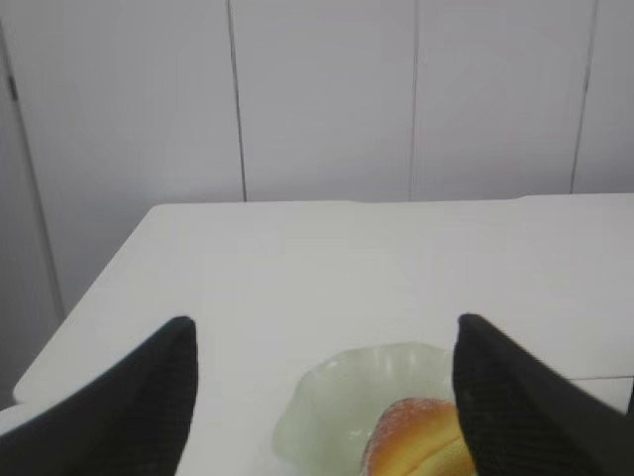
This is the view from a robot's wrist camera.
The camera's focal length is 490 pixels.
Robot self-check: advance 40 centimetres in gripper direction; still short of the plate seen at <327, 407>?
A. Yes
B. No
B. No
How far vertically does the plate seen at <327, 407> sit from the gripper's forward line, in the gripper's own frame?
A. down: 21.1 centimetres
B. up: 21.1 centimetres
A. down: 21.1 centimetres
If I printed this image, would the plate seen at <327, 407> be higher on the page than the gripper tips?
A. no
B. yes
A. no
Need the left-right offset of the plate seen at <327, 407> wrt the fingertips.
right: 0.4 centimetres
